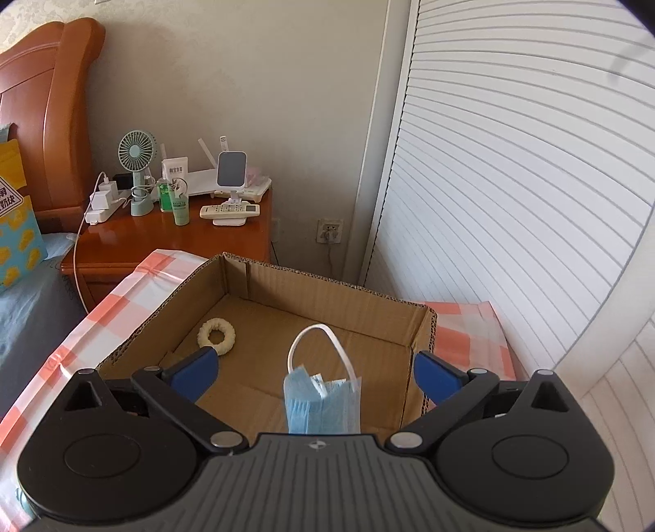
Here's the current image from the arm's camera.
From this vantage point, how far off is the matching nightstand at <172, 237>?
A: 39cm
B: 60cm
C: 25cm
B
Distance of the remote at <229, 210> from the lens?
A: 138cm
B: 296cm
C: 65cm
C
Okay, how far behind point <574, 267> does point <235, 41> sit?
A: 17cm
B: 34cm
B
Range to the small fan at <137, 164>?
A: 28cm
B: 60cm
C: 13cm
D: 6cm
B
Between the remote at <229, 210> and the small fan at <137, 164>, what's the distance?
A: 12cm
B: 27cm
B
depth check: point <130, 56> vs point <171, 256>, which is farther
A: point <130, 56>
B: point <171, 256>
A
